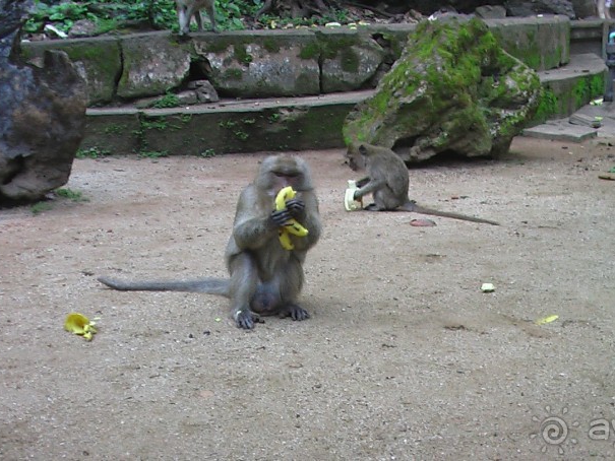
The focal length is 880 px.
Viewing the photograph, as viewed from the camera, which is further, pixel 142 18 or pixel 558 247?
pixel 142 18

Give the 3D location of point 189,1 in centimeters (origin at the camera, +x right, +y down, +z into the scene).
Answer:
(-137, -267, 1033)

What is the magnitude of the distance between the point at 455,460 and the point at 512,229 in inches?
132

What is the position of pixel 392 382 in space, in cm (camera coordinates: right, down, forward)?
(35, 62, 362)

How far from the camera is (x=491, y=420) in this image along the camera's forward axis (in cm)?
330

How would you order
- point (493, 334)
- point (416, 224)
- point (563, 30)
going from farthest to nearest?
point (563, 30), point (416, 224), point (493, 334)

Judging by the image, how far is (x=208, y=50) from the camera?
412 inches

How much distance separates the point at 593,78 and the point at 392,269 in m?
8.23

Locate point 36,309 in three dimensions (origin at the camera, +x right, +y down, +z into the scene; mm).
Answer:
(-1402, 407, 4583)

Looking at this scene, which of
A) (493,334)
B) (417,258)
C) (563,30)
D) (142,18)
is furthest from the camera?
(563,30)

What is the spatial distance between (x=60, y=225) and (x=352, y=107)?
4409mm

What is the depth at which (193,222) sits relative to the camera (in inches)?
261

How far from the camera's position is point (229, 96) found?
35.1 feet

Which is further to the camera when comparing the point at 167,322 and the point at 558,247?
the point at 558,247

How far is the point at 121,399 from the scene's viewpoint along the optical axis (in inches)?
138

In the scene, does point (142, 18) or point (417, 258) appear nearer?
point (417, 258)

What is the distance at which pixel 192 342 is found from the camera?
410 cm

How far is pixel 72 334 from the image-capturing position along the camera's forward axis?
166 inches

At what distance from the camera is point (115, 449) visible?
3114 mm

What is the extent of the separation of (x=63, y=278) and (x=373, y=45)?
6830 mm

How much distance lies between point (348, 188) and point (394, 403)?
14.8 feet

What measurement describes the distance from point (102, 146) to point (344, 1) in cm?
612

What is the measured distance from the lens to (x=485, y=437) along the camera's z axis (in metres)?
3.19
